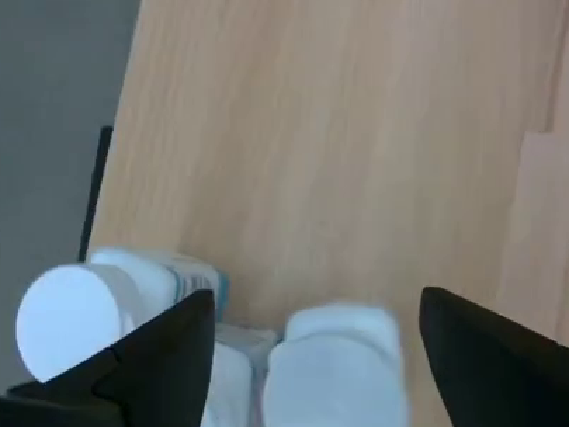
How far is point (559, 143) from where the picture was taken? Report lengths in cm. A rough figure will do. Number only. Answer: 33
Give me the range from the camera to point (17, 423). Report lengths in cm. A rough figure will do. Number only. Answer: 4
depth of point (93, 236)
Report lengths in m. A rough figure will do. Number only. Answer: 0.23
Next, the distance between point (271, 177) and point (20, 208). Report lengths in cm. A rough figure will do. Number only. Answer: 152
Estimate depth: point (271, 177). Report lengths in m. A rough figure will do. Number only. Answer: 0.22
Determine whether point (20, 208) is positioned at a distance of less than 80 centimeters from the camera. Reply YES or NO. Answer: NO
